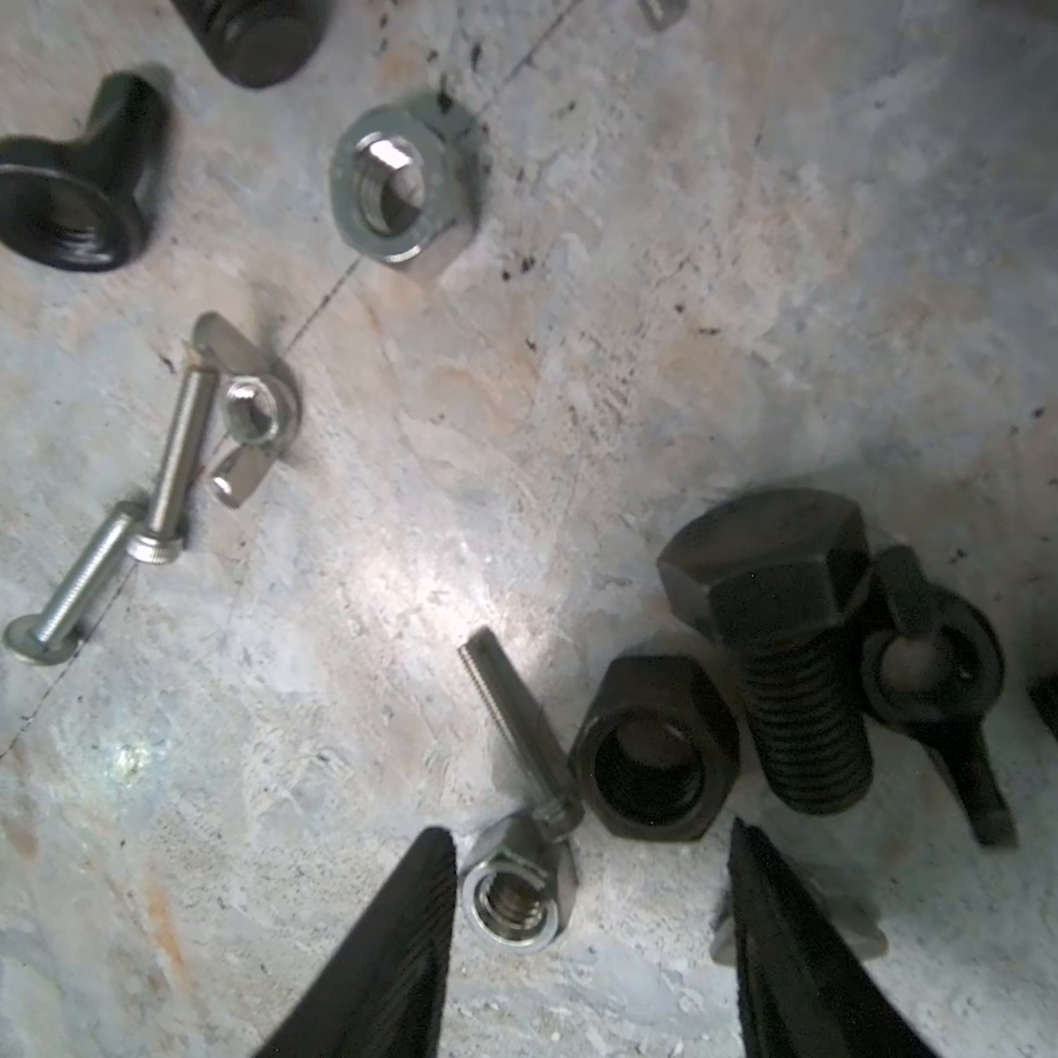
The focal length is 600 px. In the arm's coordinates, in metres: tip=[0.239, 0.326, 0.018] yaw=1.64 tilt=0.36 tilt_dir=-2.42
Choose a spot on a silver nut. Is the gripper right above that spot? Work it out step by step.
Silver nut: at (516, 903)
Spot straight below the gripper: (587, 817)
Offset right in the image ≈ -0.012 m
Offset up in the image ≈ -0.015 m
Image right, in the arm's axes = (cos(yaw), sin(yaw)) = (cos(1.64), sin(1.64)) = (-0.069, 0.998)
Image up, in the arm's axes = (-sin(yaw), cos(yaw)) = (-0.998, -0.069)
Move = offset right * image right + offset up * image up = -0.012 * (-0.069, 0.998) + (-0.015) * (-0.998, -0.069) = (0.016, -0.011) m
New position = tip + move = (0.239, 0.326) + (0.016, -0.011) = (0.255, 0.315) m
Distance to move = sqrt(0.016^2 + (-0.011)^2) = 0.019 m
Lined up (within 0.02 m)? 0.019 < 0.02, so yes
